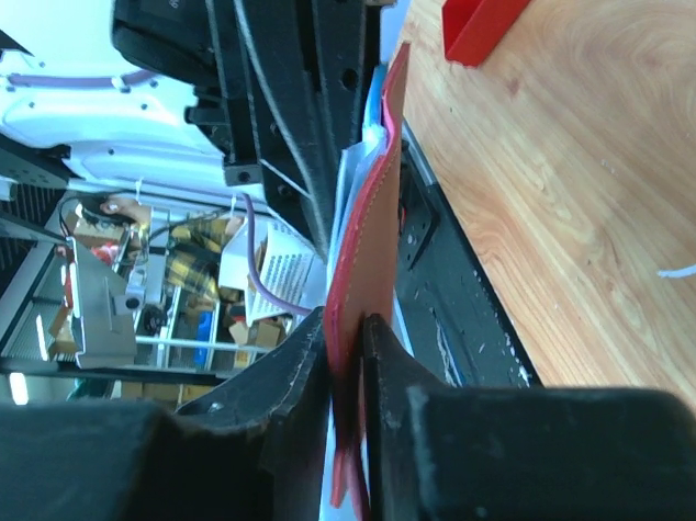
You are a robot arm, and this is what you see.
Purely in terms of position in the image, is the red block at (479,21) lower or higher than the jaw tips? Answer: higher
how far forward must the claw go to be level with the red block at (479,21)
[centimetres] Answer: around 30 cm
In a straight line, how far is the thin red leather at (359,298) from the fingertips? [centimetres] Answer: around 2 cm
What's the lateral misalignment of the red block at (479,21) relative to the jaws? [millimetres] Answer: right: 94 mm
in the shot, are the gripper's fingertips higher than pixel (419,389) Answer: yes
